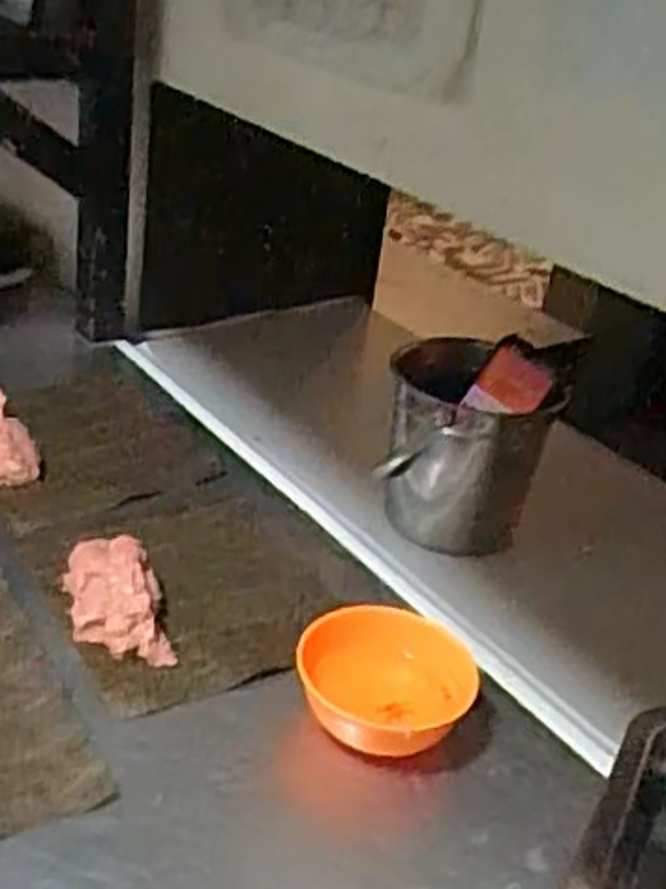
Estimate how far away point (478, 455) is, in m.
0.802
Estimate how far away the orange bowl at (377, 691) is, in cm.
65.3
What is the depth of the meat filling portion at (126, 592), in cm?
72.9
